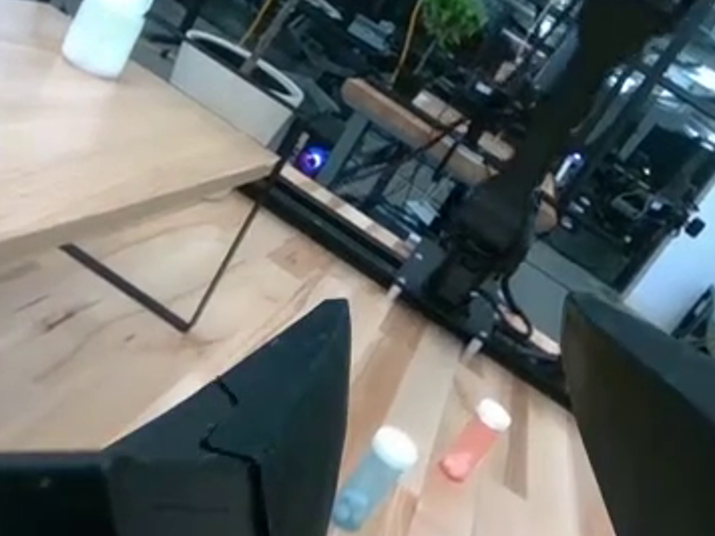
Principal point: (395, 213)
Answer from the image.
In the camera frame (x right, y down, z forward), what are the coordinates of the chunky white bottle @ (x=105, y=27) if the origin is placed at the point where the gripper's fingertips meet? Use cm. (-17.3, -12.4, 25.4)
